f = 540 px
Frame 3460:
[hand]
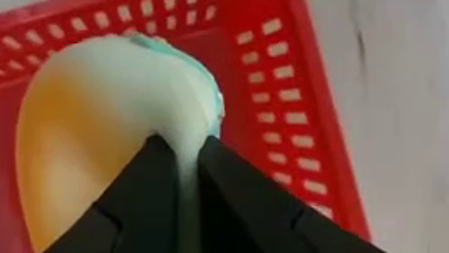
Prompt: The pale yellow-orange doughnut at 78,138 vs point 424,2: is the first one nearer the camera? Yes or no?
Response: Yes

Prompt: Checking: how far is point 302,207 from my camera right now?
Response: Around 3.1 inches

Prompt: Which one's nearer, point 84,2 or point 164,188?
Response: Point 164,188

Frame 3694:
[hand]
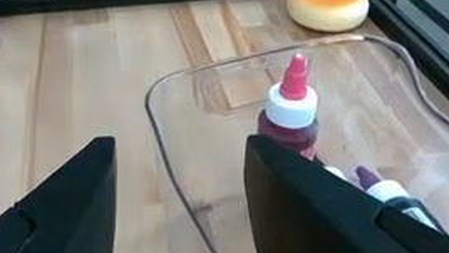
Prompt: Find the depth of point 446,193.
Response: Around 16.1 inches

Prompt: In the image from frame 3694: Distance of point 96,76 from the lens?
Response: Around 19.5 inches

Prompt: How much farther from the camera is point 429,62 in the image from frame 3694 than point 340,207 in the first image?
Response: 14.5 inches

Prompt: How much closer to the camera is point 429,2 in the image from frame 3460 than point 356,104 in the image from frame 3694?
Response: 10.6 inches

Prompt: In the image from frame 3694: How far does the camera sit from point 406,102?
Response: Around 19.3 inches

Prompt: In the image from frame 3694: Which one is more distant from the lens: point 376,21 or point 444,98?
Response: Point 376,21

